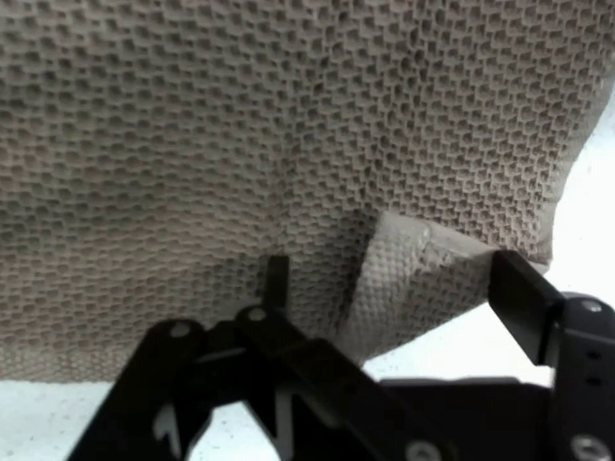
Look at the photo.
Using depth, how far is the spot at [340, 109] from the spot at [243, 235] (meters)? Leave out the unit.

0.05

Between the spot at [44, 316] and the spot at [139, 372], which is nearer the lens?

spot at [139, 372]

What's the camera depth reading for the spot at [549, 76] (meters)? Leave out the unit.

0.16

